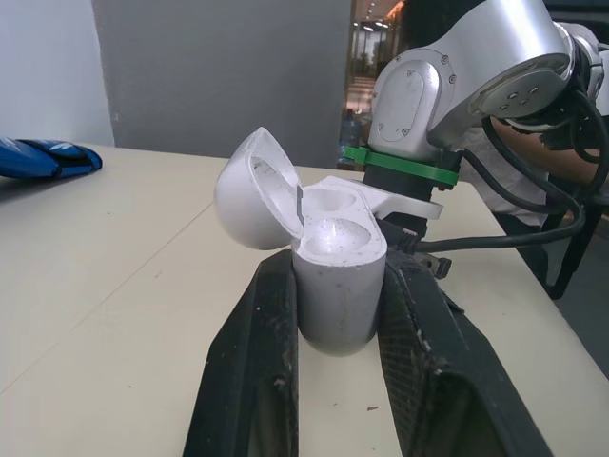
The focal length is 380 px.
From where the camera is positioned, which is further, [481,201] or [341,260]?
[481,201]

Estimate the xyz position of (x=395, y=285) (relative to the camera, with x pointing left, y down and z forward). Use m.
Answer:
(-0.018, 0.011, 0.074)

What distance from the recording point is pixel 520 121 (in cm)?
25.0

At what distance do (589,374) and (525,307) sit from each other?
71 mm

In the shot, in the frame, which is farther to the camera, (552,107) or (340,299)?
(552,107)

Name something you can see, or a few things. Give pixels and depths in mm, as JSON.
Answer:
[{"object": "case", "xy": [328, 271], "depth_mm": 73}]

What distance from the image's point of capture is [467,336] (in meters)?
0.064

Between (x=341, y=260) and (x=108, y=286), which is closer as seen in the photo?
(x=341, y=260)

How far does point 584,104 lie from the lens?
0.763ft

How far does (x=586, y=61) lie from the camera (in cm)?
23.5

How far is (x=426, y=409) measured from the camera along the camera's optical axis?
2.44 inches

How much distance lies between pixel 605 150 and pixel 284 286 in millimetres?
249

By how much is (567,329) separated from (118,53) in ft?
3.002

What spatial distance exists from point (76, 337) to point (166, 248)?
0.434 ft

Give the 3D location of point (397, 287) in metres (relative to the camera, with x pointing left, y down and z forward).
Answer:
(-0.018, 0.011, 0.073)

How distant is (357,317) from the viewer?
0.257ft

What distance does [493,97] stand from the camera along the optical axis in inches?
8.25

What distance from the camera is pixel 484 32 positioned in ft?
0.662
